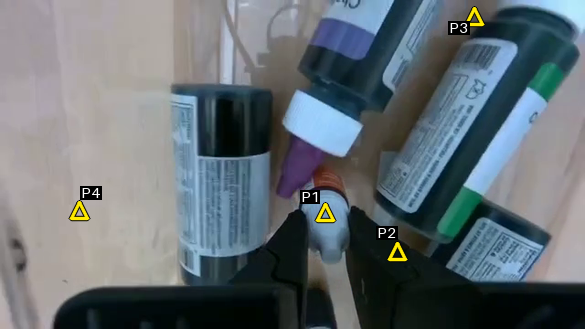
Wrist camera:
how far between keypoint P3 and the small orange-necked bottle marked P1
0.104 m
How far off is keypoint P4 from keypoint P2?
0.149 m
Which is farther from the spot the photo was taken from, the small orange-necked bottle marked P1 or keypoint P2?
The small orange-necked bottle marked P1
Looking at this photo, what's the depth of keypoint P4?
0.144 m
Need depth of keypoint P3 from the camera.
0.123 m
